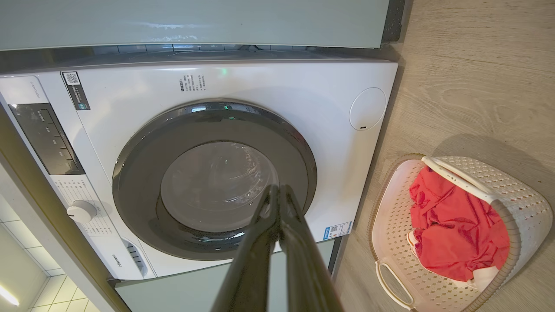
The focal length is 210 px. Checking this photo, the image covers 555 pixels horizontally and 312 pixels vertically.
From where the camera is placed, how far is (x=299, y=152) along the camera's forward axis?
19.98 inches

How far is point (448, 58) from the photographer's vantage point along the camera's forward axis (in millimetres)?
424

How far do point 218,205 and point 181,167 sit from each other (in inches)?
6.33

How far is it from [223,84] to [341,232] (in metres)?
0.655

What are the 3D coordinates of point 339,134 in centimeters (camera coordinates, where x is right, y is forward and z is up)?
(16.8, 55.8, 5.4)

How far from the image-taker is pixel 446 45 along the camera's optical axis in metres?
0.423

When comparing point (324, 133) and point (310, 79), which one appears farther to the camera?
point (324, 133)

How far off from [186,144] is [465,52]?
57.8 cm

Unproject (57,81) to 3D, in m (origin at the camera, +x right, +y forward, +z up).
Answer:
(-0.388, 0.363, 0.131)

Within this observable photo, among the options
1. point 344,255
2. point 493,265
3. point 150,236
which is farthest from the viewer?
point 344,255

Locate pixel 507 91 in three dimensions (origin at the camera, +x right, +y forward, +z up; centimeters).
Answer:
(38.9, 33.4, 10.6)

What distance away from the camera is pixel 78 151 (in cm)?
42.0

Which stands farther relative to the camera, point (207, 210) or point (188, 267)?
point (188, 267)

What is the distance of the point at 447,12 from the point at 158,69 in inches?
22.93

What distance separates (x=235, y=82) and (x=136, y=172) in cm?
27.6

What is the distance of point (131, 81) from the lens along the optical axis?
0.389 metres

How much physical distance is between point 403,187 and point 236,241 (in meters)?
0.466

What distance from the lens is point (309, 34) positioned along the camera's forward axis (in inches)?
17.26

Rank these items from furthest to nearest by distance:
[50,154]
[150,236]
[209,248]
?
[209,248] > [150,236] > [50,154]

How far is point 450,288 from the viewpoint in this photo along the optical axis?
40.3cm

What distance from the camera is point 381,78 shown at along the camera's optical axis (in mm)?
516

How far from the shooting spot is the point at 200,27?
38.8 centimetres

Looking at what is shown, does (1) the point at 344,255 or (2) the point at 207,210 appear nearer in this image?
(2) the point at 207,210
